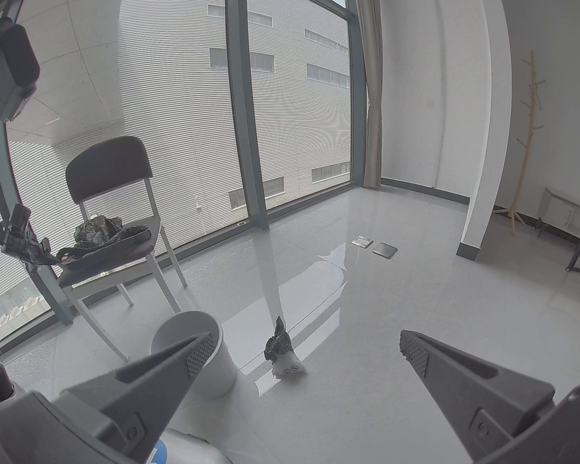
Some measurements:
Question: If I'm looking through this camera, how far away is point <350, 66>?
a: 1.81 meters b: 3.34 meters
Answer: a

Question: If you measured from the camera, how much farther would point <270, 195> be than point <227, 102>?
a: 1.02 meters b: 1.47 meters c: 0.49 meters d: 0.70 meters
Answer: c

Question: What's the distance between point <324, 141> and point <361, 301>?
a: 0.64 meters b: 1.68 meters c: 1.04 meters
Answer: b

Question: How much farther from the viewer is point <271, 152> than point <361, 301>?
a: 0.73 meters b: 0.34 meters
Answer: a

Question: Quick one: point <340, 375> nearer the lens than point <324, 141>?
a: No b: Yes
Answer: b

